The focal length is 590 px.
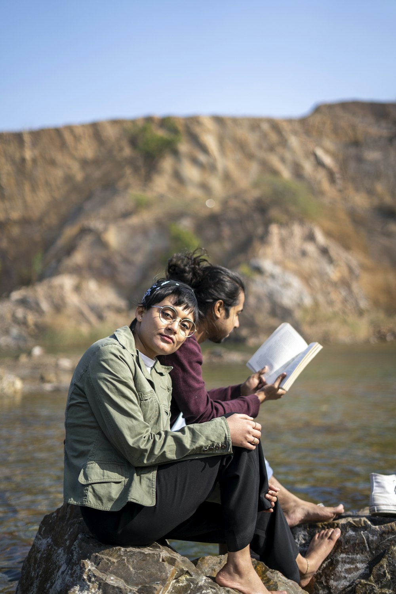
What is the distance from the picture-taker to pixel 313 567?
309 centimetres

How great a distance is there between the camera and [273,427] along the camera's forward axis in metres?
7.43

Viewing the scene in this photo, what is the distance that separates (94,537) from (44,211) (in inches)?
1405

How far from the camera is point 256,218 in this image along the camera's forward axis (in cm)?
2836

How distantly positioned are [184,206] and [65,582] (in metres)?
29.4

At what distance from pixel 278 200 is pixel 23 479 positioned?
25046mm

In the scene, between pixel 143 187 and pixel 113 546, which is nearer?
pixel 113 546

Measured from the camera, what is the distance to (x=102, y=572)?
2402 millimetres

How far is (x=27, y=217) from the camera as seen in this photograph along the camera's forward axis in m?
36.3

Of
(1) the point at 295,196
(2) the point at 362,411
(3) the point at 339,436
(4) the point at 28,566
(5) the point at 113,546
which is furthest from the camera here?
(1) the point at 295,196

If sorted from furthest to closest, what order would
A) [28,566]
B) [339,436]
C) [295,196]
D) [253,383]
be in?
[295,196]
[339,436]
[253,383]
[28,566]

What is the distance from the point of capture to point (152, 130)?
35.0 meters

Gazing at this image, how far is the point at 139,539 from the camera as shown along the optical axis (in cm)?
249

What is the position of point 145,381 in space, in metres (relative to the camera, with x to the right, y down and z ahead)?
(-0.23, 0.36, 2.55)

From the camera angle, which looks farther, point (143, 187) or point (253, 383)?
point (143, 187)

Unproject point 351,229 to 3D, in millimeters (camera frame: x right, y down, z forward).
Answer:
(7799, -3431, 29891)

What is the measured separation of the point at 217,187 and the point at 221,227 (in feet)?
22.0

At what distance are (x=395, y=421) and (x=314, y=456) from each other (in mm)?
1916

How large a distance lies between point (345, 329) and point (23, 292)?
44.0 ft

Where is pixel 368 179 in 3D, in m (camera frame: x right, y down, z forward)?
(10.82, -7.47, 37.31)

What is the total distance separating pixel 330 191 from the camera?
3616cm

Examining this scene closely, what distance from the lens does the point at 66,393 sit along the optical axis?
1062 cm
